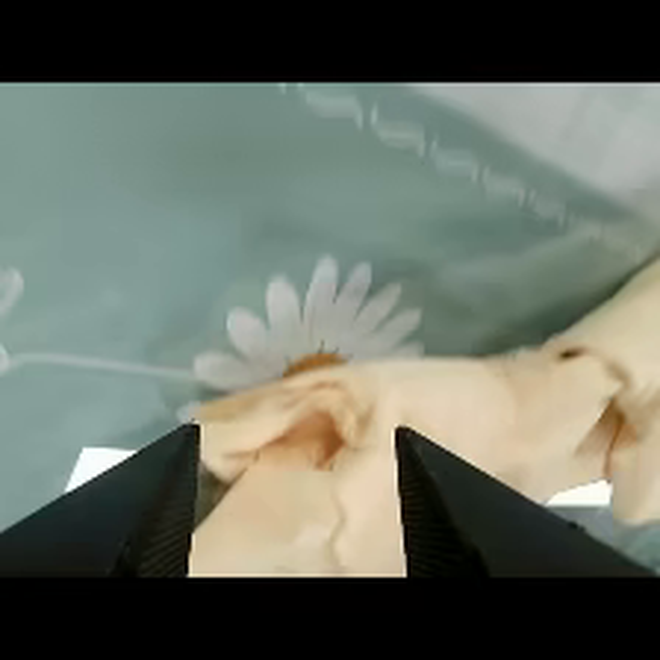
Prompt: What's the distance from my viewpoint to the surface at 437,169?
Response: 28.6 cm

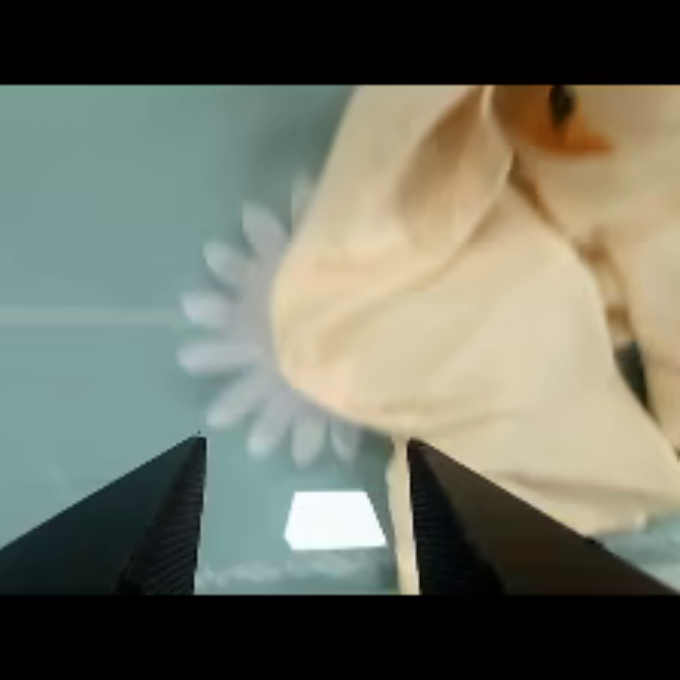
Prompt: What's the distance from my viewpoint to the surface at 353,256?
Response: 27.2 cm

